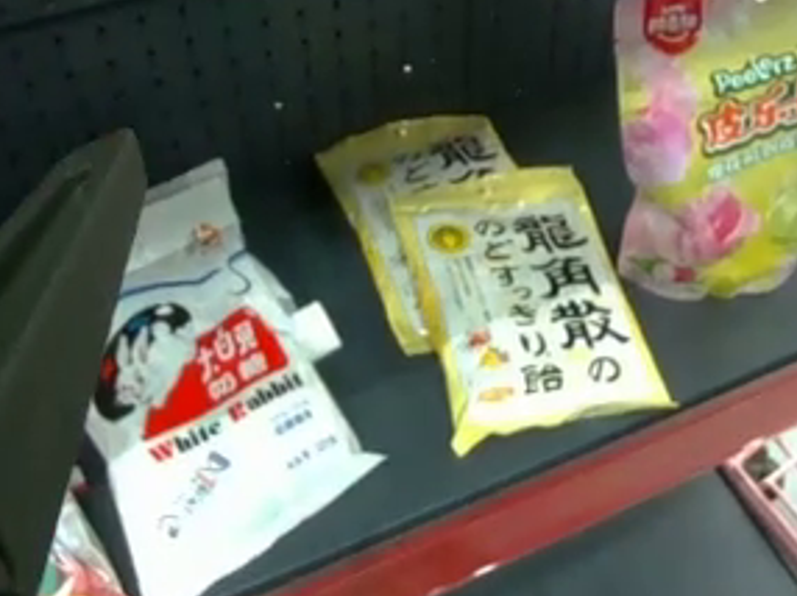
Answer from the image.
1. is the yellow candy bag seen at 519,288 too wide for a gripper opening of 270 mm?
A: Yes B: No
B
2. hey, quick one: which side does the yellow candy bag seen at 519,288 need to scoot toward to be centred horizontally in the picture?
A: left B: right
A
